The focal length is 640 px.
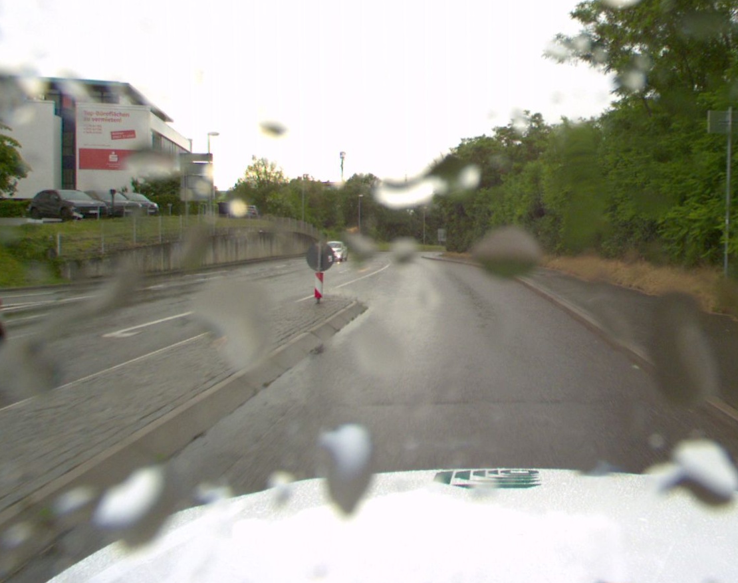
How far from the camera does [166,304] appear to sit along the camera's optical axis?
54.1ft

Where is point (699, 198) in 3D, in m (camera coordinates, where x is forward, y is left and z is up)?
(13.25, -7.39, 2.02)

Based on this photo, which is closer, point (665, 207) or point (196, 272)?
point (665, 207)

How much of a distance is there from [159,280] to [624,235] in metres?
22.4

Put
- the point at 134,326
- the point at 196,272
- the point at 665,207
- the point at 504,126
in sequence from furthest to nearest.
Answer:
1. the point at 504,126
2. the point at 196,272
3. the point at 665,207
4. the point at 134,326

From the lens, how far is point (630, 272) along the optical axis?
16.7 m

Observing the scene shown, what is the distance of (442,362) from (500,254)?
121 ft

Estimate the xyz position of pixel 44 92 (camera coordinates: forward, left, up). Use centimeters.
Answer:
(6310, 2888, 1823)

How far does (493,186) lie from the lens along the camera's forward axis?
5507 cm

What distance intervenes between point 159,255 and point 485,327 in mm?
25420

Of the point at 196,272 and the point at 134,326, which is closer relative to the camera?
the point at 134,326

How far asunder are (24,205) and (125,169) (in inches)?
321

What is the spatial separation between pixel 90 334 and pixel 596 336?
8047 millimetres

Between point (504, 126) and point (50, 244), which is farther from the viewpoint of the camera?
point (504, 126)

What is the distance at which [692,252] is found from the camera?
1357 cm

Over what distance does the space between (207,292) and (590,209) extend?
13695 mm

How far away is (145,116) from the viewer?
61591mm

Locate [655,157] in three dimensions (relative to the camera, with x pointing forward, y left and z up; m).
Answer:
(16.72, -8.06, 3.69)

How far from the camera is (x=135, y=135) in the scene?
61.7m

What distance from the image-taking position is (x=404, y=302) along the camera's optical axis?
45.6ft

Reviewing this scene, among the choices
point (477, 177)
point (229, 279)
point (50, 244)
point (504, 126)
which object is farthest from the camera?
point (477, 177)

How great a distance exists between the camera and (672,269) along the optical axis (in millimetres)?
14660

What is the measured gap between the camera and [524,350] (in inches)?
324
